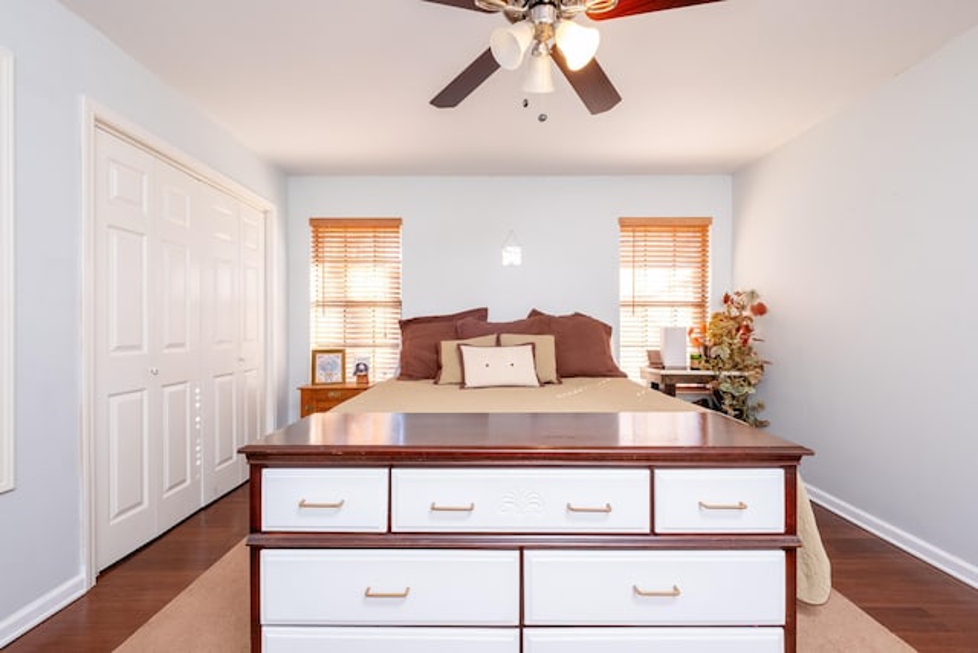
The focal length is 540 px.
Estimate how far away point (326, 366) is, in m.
4.39
